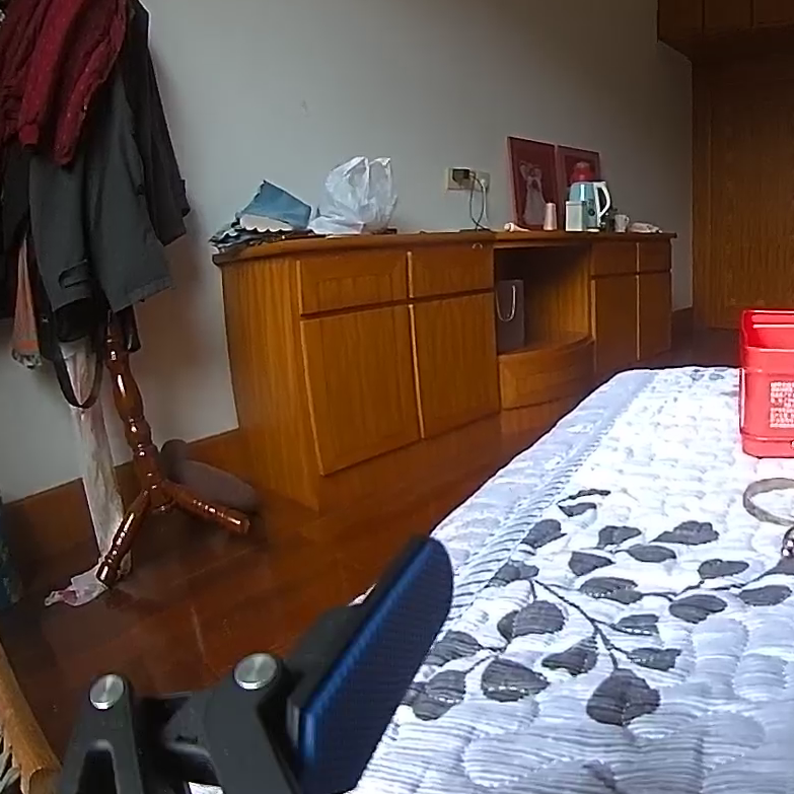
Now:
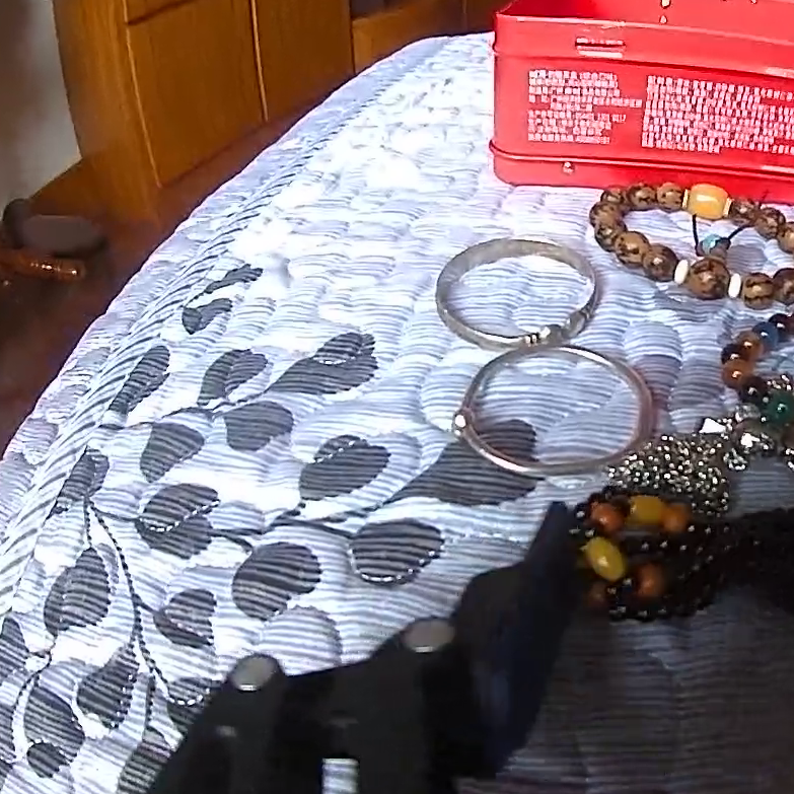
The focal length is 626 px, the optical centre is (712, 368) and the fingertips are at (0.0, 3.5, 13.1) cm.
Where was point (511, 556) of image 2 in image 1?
out of view
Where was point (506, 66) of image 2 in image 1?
[755, 380]
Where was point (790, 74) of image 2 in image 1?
out of view
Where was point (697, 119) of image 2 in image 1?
out of view
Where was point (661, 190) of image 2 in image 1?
out of view
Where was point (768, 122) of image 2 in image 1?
out of view
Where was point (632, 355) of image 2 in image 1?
out of view
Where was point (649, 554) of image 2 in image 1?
out of view
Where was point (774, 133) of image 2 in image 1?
out of view
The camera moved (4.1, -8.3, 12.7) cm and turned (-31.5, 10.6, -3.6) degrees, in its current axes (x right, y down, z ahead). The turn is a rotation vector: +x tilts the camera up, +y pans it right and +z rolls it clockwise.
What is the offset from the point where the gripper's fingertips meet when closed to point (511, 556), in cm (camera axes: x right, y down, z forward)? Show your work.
Same point in image 1: out of view, so can't triangulate
Depth by eye ≈ 11.8 cm
Right of the camera ≈ -4.1 cm
Down from the camera ≈ 3.8 cm
From the fingertips = (right, down, depth) − fingertips = (-4.1, 3.8, 11.8) − (0.0, 3.5, 13.1) = (-4.1, 0.3, -1.3) cm
Between the fingers? maybe
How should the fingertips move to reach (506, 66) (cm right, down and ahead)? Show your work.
Same point in image 1: (755, 380)
Lens distortion: too large to triangulate
Depth by eye ≈ 20.0 cm
Right of the camera ≈ -7.5 cm
Down from the camera ≈ -11.0 cm
From the fingertips = (right, down, depth) − fingertips = (-7.5, -11.0, 20.0) − (0.0, 3.5, 13.1) = (-7.5, -14.5, 6.9) cm
Between the fingers? no
